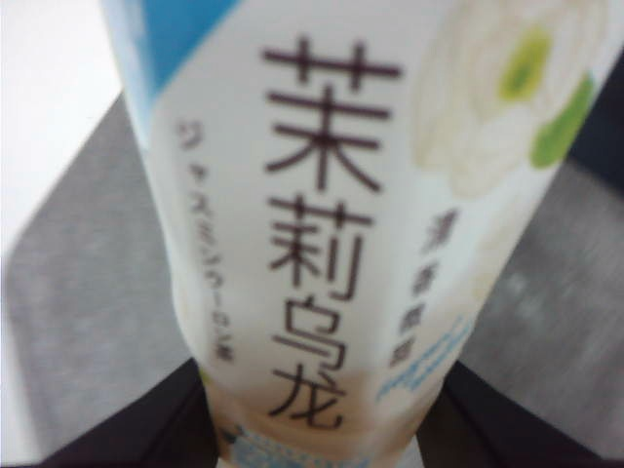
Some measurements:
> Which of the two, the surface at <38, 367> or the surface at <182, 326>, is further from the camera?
The surface at <38, 367>
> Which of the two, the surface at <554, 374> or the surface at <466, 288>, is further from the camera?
The surface at <554, 374>
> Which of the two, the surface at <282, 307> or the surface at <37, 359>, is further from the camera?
The surface at <37, 359>
